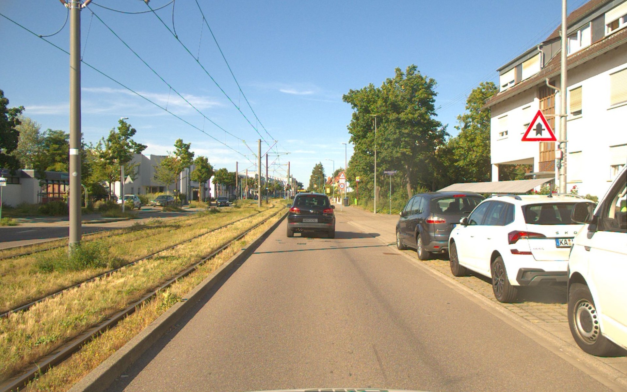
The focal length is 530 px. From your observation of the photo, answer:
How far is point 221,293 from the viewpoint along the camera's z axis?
839cm

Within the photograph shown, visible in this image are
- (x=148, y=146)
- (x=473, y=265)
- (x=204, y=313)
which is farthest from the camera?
(x=148, y=146)

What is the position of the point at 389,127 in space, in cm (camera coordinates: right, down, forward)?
(624, -545, 4631)

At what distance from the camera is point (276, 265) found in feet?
38.7

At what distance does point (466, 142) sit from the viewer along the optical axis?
45.4 metres

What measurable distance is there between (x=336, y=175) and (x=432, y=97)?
1193 cm

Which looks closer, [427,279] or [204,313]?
[204,313]

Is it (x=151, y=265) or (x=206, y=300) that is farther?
(x=151, y=265)

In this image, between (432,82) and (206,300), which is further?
(432,82)

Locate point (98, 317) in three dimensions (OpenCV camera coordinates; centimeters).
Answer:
(-282, 152, 673)

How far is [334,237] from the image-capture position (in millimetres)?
19725

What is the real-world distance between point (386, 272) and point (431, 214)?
2.41 meters

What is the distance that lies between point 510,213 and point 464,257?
7.26 ft

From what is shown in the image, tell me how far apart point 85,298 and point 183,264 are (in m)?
3.96

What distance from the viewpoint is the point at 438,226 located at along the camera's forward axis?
12413 millimetres

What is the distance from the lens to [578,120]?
2360 centimetres

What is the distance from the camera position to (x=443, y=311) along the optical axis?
289 inches

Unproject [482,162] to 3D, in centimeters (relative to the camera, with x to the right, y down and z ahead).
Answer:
(1442, -259, 4655)

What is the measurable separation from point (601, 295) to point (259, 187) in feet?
174

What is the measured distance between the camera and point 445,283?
974cm

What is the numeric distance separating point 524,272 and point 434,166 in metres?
45.1

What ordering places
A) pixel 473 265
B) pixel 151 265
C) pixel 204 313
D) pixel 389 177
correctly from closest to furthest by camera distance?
pixel 204 313 → pixel 473 265 → pixel 151 265 → pixel 389 177

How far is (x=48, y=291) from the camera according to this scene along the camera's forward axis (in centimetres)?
842
